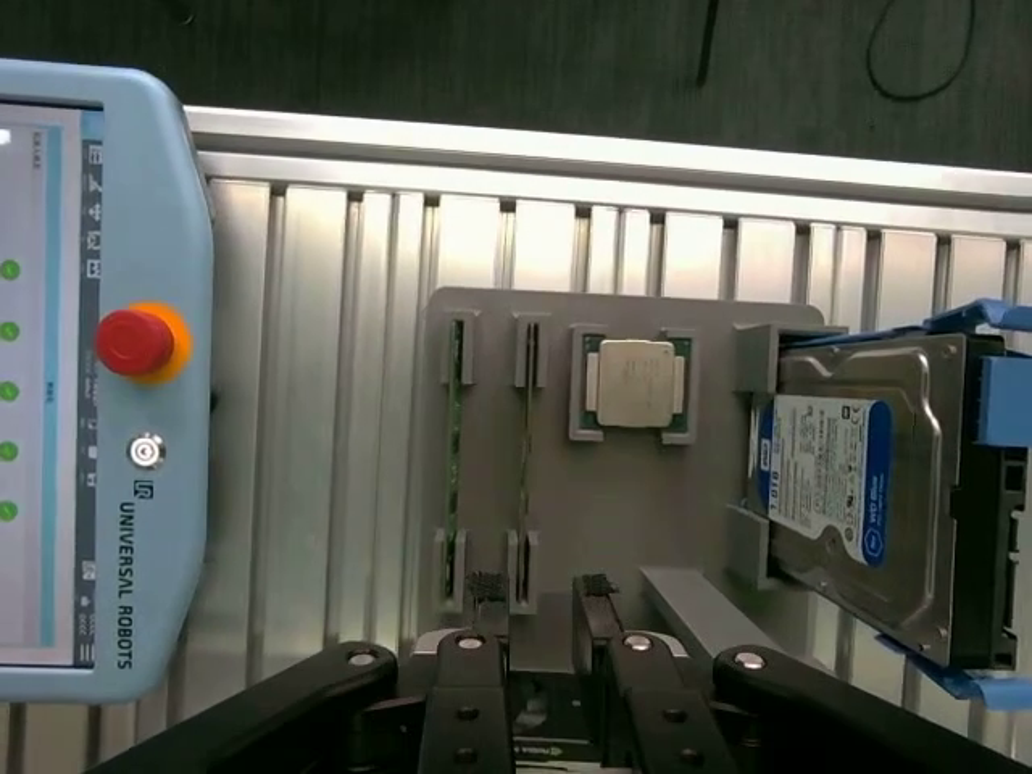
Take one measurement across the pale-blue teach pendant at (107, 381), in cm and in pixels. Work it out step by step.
True size ~ 29.3 cm
Opposite edges: (107, 68), (107, 703)
Size in pixels = 703 - 68 = 635 px
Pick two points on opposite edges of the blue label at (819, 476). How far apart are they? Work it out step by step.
True size ~ 5.6 cm
Opposite edges: (817, 535), (824, 399)
Size in pixels = sqrt((824 - 817)**2 + (535 - 399)**2) = 136 px
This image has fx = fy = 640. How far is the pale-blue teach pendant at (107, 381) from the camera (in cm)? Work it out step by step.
Distance from the camera = focal length * true size / size in pixels = 640 * 29.3 / 635 = 29.5 cm
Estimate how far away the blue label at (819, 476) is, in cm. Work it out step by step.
Distance from the camera = focal length * true size / size in pixels = 640 * 5.6 / 136 = 26.4 cm
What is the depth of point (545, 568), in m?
0.329
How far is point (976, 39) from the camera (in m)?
1.250
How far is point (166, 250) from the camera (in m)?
0.285
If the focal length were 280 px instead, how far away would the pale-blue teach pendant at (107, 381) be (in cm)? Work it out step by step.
Distance from the camera = focal length * true size / size in pixels = 280 * 29.3 / 635 = 12.9 cm
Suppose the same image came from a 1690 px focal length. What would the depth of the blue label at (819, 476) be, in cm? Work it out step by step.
Distance from the camera = focal length * true size / size in pixels = 1690 * 5.6 / 136 = 69.6 cm
